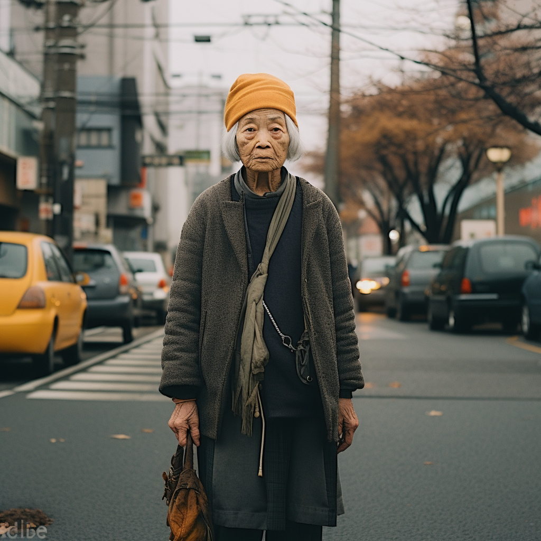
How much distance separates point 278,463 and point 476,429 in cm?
445

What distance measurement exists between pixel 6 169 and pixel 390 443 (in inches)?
1011

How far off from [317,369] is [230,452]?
37 centimetres

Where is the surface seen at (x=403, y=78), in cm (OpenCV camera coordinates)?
(316, -454, 2148)

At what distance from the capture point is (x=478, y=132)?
28.3 meters

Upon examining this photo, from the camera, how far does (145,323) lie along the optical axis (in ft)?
67.8

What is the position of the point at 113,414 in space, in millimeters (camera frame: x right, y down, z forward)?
(-1280, 1176, 7402)

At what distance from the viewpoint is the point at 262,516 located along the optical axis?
8.80ft

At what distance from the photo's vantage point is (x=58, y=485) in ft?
16.7

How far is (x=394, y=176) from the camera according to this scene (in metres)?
36.5

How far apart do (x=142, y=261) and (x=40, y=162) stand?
46.1 ft

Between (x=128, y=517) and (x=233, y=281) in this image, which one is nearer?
(x=233, y=281)

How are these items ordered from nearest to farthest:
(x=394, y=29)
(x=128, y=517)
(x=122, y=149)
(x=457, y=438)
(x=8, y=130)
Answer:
(x=128, y=517) → (x=457, y=438) → (x=394, y=29) → (x=8, y=130) → (x=122, y=149)

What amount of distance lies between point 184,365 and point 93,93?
39.3 meters

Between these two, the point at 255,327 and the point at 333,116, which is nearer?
the point at 255,327

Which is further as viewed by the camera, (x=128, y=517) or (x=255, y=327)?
(x=128, y=517)

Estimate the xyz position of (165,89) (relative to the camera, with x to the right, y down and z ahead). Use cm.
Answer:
(-779, -1344, 6731)

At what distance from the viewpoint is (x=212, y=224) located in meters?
2.77

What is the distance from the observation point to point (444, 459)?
583 centimetres

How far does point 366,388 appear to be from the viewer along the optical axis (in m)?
8.99

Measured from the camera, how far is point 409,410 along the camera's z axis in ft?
25.4

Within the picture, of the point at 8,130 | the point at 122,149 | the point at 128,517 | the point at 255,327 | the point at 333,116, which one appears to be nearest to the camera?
the point at 255,327

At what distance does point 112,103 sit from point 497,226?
24.7 m
